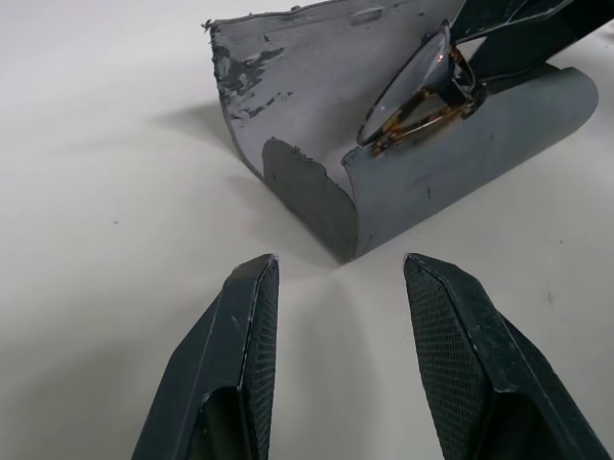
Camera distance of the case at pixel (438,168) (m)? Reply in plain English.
The distance from the camera to the case at pixel (438,168) is 0.140 m.
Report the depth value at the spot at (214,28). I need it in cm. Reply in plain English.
The spot at (214,28) is at a depth of 15.9 cm.
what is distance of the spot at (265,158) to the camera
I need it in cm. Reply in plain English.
From the viewpoint of this photo, the spot at (265,158) is 15.7 cm away.
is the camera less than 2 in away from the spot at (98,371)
No.
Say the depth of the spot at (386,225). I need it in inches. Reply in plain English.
The estimated depth of the spot at (386,225) from the camera is 5.3 in.
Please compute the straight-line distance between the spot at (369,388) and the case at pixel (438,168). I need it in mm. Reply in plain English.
The spot at (369,388) and the case at pixel (438,168) sit about 78 mm from each other.
